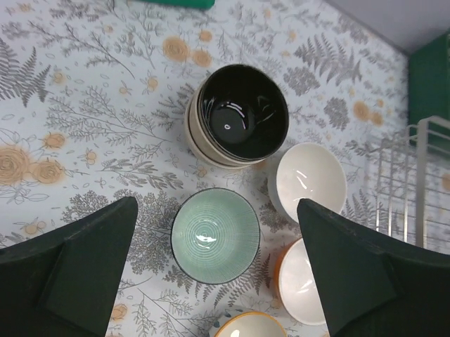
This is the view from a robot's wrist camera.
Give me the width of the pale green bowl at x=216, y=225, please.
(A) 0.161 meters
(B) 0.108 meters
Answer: B
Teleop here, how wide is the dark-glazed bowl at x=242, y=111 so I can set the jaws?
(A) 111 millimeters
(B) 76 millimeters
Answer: A
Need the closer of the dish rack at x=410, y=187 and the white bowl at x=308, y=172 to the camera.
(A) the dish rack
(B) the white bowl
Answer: B
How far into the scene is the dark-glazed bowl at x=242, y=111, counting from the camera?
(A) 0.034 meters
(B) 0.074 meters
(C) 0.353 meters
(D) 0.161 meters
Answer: C
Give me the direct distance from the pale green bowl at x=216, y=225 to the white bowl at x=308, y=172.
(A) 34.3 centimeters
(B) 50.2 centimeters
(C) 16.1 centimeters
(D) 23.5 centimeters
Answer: C
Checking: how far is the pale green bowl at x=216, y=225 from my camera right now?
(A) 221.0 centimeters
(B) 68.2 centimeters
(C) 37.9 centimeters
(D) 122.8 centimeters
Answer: C
